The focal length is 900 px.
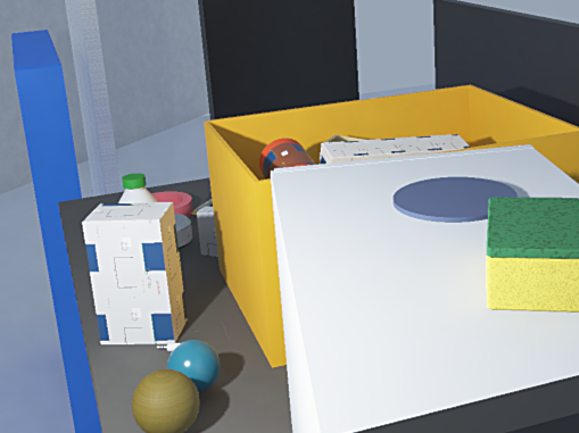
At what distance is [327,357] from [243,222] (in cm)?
56.7

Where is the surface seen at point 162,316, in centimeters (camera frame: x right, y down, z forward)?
(-15.2, 11.9, 108.1)

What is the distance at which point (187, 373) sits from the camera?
0.952m

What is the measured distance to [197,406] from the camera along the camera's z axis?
2.942ft

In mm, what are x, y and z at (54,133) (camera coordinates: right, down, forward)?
(-544, -192, 2079)

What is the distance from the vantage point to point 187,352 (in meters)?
0.958

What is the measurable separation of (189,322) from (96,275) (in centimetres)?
14.0

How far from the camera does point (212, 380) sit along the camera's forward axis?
966 millimetres

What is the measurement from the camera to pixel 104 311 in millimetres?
1089

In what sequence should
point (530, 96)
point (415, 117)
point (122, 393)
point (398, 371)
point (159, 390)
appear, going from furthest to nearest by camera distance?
point (530, 96) → point (415, 117) → point (122, 393) → point (159, 390) → point (398, 371)

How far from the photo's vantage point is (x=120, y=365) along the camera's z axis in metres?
1.054

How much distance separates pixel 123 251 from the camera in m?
1.057

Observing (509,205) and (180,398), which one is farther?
(180,398)

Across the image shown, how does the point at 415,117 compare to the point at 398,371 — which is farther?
the point at 415,117

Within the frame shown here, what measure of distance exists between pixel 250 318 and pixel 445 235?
50.6 cm

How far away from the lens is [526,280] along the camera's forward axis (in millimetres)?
512

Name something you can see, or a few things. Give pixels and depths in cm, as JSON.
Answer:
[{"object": "sponge", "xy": [538, 255], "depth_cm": 50.5}, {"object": "ball", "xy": [165, 404], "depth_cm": 87.3}, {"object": "box", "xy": [135, 273], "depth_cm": 106.5}, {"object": "coaster", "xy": [449, 199], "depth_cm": 69.7}]

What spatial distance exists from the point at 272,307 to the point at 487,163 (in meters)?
0.320
